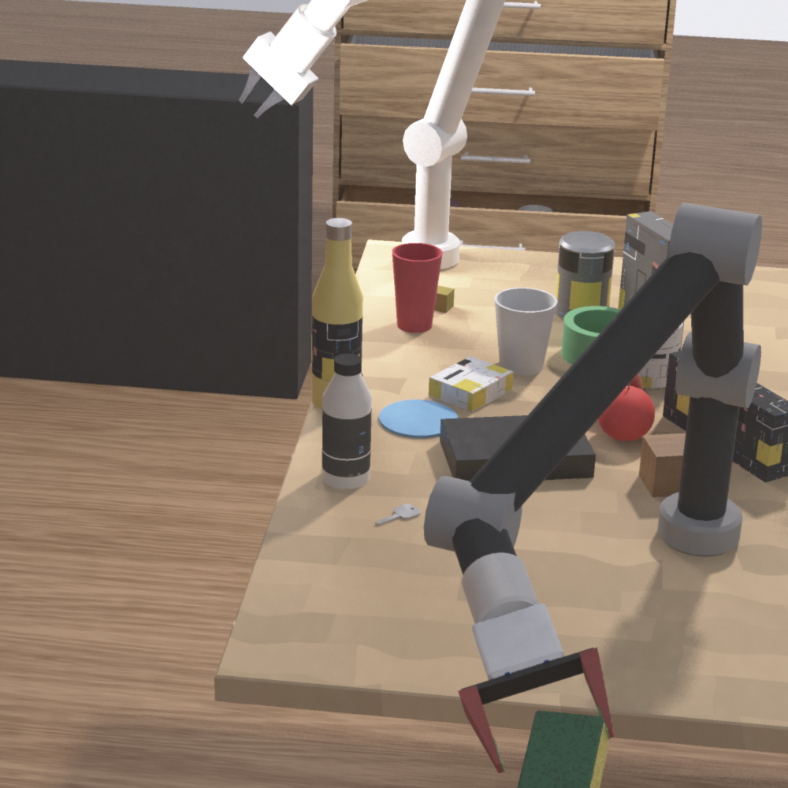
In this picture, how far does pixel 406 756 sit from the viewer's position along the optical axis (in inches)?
102.43

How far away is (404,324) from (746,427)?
526 mm

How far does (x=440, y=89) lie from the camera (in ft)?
7.89

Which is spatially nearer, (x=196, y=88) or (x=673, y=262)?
(x=673, y=262)

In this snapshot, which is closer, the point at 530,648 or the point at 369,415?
the point at 530,648

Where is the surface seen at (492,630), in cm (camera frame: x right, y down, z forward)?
(8.4, 20.1, 148.2)

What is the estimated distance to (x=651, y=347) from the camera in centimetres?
159.4

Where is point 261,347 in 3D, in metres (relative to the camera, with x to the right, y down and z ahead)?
(-0.274, -0.095, 3.609)

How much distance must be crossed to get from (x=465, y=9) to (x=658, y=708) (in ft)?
3.64

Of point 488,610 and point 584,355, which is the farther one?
point 584,355

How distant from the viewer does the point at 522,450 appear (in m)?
1.58

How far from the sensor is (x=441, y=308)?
2380 millimetres

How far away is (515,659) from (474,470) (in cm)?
51.0

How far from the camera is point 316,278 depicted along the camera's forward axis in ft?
13.94

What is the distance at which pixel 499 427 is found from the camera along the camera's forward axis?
6.606 feet

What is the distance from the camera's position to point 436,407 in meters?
2.12

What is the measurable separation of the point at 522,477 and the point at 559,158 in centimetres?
230.0
